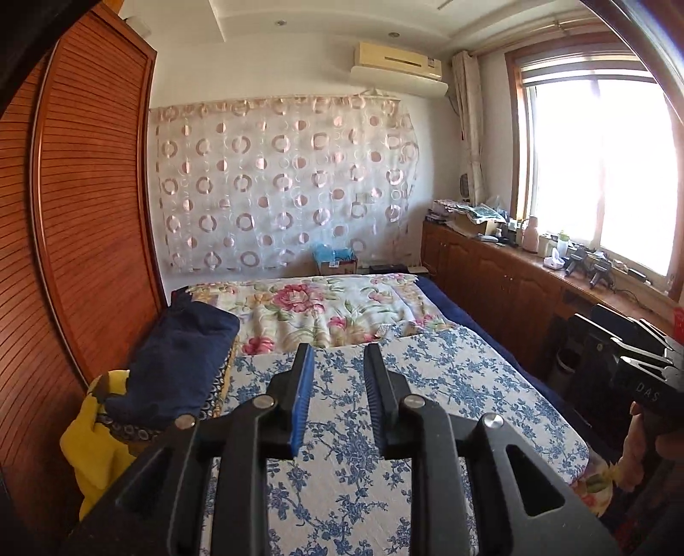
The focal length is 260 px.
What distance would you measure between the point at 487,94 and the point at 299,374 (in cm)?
253.0

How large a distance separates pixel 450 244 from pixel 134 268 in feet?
6.853

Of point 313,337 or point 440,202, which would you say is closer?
point 313,337

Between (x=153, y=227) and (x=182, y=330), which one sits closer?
(x=182, y=330)

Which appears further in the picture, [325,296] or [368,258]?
[368,258]

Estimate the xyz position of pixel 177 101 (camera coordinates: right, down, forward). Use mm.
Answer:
(-1323, -1490, 1442)

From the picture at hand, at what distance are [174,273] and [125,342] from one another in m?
1.371

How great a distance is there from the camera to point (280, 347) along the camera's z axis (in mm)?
951

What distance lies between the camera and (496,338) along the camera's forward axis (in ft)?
4.896

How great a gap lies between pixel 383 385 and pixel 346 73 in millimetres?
2378

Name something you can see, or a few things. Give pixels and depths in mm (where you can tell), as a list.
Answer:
- dark navy garment (180, 364): 324 mm
- yellow garment (94, 453)

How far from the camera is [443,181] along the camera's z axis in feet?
7.204

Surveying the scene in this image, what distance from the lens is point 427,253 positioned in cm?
230.8

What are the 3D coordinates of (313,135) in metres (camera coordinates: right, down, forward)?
(-0.205, -1.171, 1.825)

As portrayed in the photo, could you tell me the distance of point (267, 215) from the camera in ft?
6.544

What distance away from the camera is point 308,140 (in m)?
1.836

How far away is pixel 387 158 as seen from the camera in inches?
78.72

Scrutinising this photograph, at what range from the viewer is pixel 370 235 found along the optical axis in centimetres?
222.6
